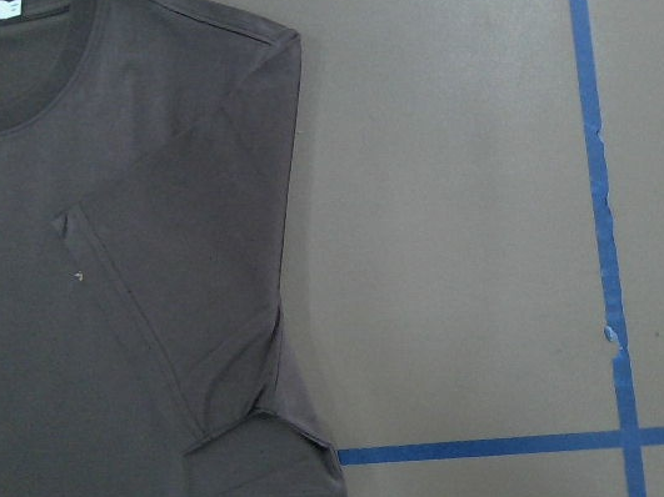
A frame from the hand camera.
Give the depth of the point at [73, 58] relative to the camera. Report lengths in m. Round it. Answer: 0.39
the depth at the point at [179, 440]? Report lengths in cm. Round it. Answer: 36
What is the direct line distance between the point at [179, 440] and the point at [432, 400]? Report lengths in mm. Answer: 159
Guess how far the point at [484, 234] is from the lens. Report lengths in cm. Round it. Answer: 34
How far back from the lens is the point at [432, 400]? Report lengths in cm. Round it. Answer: 34
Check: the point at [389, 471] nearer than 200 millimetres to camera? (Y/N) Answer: N
